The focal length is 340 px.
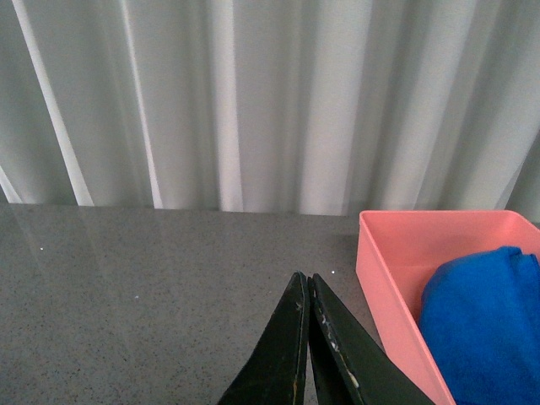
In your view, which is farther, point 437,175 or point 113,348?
point 437,175

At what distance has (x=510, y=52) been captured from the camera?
1.706ft

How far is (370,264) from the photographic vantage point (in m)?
0.432

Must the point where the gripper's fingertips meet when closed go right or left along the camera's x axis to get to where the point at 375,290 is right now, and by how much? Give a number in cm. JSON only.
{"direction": "right", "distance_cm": 12.3}

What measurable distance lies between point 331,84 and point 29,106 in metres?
0.547

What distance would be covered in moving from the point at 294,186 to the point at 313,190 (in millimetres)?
44

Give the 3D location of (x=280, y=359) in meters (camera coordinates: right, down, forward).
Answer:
(0.002, 0.030, 0.065)

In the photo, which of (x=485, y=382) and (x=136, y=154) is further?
(x=136, y=154)

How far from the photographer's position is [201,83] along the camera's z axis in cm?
58.4

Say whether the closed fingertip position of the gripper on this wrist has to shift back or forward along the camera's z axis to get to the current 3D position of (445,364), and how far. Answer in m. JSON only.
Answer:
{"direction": "forward", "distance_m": 0.256}

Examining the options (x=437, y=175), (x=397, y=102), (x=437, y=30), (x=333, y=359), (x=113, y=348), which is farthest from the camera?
(x=437, y=175)

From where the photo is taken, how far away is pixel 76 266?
53.4 cm

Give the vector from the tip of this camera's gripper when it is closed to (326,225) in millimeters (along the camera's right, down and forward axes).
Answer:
(100, 14, 538)

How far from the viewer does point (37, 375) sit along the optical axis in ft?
1.232

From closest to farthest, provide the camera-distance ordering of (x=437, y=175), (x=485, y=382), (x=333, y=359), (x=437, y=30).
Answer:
1. (x=333, y=359)
2. (x=485, y=382)
3. (x=437, y=30)
4. (x=437, y=175)

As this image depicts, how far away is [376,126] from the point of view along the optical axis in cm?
61.0

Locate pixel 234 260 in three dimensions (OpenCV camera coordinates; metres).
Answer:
(-0.057, 0.087, 0.548)

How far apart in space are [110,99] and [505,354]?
27.05 inches

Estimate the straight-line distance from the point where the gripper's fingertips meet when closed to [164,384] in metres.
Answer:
0.339

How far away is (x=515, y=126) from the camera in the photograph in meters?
0.558

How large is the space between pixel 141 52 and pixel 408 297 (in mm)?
545

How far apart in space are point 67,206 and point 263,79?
48.1 centimetres

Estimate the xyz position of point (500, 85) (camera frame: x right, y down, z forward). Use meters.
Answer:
(0.378, -0.199, 0.546)

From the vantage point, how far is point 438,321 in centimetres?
39.2

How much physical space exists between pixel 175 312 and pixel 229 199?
0.272m

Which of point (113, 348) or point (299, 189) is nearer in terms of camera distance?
point (113, 348)

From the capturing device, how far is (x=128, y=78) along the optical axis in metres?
0.567
